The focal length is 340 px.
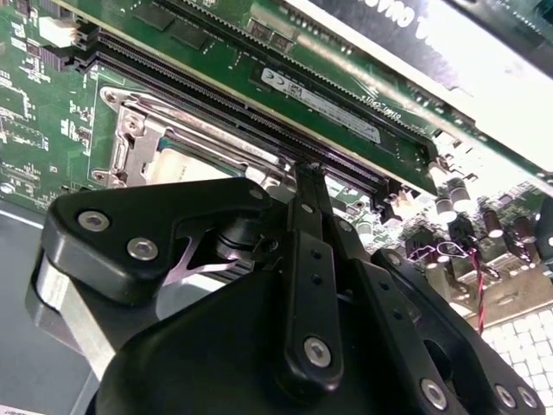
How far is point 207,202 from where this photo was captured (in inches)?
3.87

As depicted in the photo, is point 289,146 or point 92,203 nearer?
point 92,203

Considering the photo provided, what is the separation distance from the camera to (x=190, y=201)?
0.095 metres

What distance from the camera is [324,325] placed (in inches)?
2.75

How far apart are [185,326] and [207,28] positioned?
0.096 metres

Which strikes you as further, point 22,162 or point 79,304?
point 22,162

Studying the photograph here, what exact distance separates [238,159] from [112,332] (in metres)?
0.104

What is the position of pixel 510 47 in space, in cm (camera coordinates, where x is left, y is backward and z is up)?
(-3.5, -5.0, 2.3)

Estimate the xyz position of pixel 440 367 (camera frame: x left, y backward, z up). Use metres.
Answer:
(-0.045, -0.092, -0.044)

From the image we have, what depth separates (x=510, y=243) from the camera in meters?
0.166

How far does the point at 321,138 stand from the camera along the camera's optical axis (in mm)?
108

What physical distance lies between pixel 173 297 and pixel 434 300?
0.590ft

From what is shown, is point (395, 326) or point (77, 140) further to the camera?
point (77, 140)

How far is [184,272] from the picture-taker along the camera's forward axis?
100mm

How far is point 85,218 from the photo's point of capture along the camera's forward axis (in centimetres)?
7.3

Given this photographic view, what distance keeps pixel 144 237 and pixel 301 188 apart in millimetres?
71

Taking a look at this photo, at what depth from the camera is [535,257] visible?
0.165 metres
